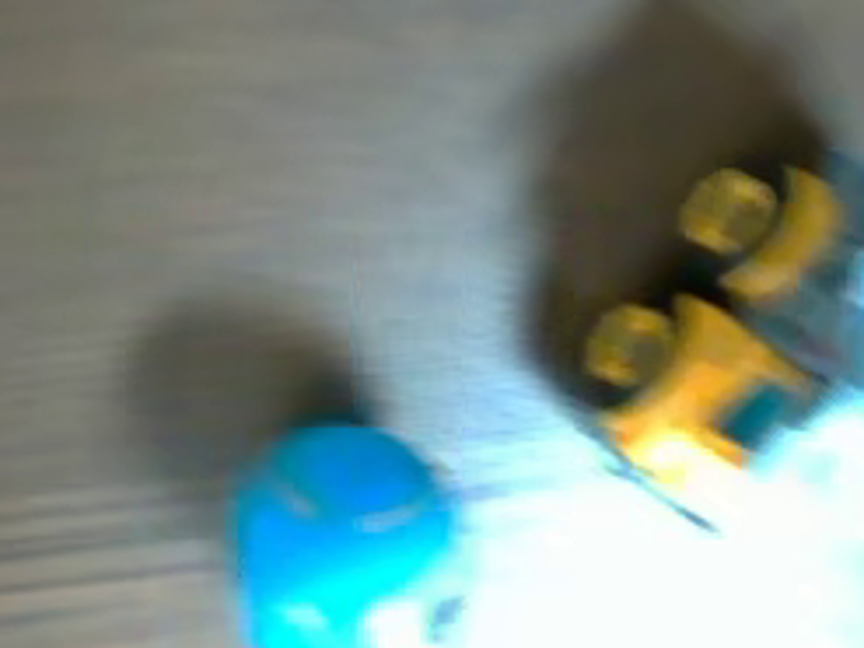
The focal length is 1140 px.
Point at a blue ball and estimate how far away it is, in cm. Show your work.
Location: (344, 516)
Opposite edges: (237, 564), (456, 540)
Span in the image = √((456 - 237)² + (564 - 540)²) = 220 px
Real span ≈ 5.0 cm
Distance = focal length × real span / span in the image = 1140 × 5.0 / 220 = 25.9 cm
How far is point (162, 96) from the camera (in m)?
0.276
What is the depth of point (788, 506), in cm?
25.7
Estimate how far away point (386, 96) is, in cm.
28.6
